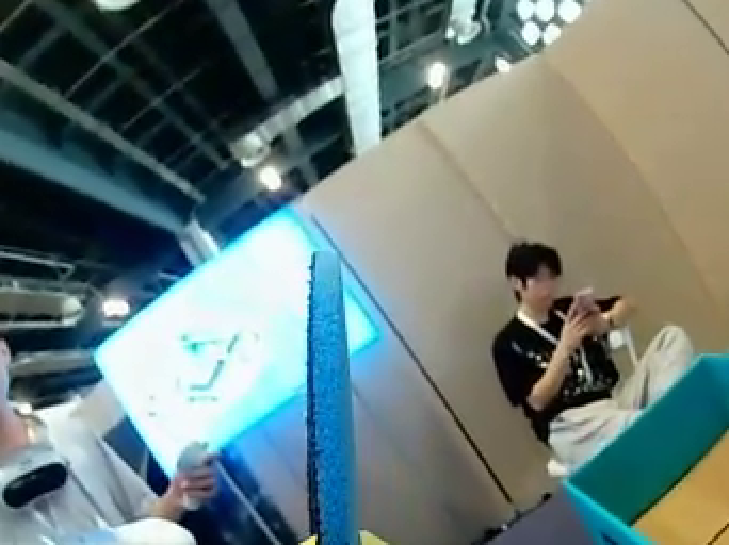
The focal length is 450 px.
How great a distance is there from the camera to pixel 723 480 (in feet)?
1.362

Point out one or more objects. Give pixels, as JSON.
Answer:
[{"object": "insole", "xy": [329, 390]}]

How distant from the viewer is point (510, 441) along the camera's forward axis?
1789 millimetres

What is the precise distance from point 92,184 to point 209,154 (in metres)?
1.905

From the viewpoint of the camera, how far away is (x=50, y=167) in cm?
381.9

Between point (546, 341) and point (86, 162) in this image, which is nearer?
point (546, 341)

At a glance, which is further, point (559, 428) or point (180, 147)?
point (180, 147)

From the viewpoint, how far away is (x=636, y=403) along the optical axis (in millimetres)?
1245

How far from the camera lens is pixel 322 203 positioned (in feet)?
6.470

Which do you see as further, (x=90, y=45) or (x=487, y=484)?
(x=90, y=45)

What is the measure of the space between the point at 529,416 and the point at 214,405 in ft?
3.958

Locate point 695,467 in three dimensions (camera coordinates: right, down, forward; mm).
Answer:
(497, 252, 483)

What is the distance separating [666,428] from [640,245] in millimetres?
1570

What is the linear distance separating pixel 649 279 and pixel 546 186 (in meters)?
0.631

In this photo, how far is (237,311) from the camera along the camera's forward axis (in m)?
1.702

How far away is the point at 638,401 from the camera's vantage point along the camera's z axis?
1.246 m

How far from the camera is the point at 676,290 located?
5.710 ft

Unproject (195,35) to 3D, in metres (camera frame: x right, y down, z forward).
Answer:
(-1.828, -2.813, 4.362)
